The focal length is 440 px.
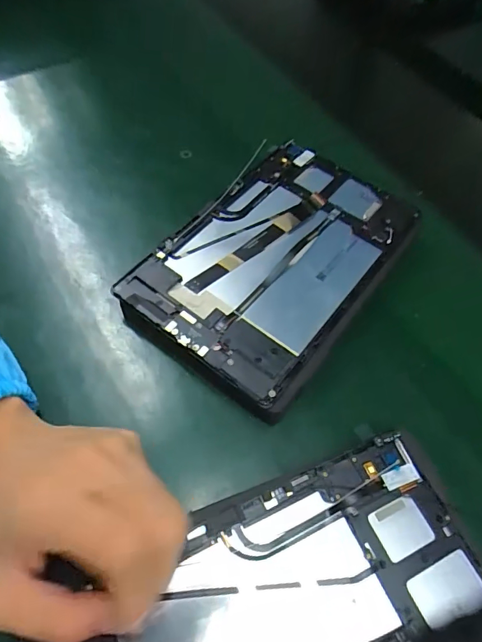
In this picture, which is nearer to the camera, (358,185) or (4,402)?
(4,402)

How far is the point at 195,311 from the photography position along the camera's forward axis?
1.068 ft

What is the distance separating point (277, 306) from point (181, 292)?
0.074m

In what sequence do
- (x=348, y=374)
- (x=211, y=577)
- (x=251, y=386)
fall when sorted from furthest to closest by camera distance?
1. (x=348, y=374)
2. (x=251, y=386)
3. (x=211, y=577)

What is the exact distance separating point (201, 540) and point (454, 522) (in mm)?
153

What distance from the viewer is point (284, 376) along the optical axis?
0.304 metres

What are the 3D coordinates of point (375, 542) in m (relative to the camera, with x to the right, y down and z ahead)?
(0.078, 0.129, 0.255)

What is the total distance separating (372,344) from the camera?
0.339m

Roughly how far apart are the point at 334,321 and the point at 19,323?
249mm

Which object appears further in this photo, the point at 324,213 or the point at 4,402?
the point at 324,213

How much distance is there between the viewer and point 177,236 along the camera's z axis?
363 mm

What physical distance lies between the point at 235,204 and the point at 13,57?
0.516 m

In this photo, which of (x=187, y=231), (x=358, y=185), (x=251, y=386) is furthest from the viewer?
(x=358, y=185)

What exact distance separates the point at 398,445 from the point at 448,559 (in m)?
0.067

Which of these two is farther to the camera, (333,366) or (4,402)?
(333,366)

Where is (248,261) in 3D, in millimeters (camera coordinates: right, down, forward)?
(6, -48, 357)

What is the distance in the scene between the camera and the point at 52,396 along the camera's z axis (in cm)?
32.4

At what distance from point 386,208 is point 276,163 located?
0.113m

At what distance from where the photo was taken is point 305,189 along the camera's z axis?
0.402m

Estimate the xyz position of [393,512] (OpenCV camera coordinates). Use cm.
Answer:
(9.2, 11.6, 26.4)

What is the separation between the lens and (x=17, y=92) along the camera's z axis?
568 millimetres

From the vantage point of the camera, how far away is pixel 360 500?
0.265 metres

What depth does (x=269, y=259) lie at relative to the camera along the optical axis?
35.7 cm
